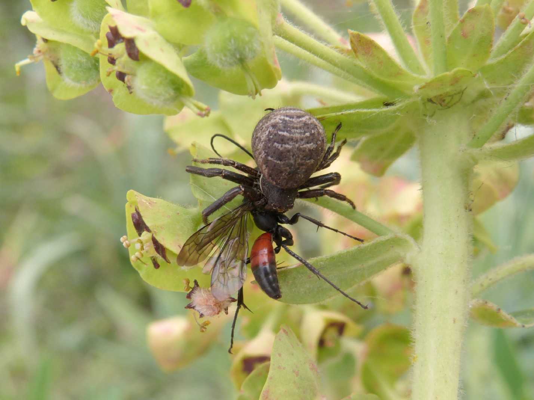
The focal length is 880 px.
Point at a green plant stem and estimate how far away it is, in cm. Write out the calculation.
Position in the image: (335, 59)
Edge pixels: (276, 25), (405, 97)
Size in the image = sqrt((405 - 276)^2 + (97 - 25)^2) = 148 px
Actual size ≈ 1.2 cm
Depth = focal length * actual size / size in the image = 880 * 1.2 / 148 = 7.1 cm
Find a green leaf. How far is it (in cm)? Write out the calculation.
Position in the image: (341, 270)
Edge pixels: (282, 292), (411, 243)
Size in the image = sqrt((411 - 282)^2 + (292 - 243)^2) = 138 px
Actual size ≈ 1.2 cm
Depth = focal length * actual size / size in the image = 880 * 1.2 / 138 = 7.7 cm
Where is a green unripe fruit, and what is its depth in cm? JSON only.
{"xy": [232, 42], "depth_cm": 7.0}
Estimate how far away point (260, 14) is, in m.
0.069
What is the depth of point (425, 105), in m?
0.077
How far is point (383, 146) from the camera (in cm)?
8.6
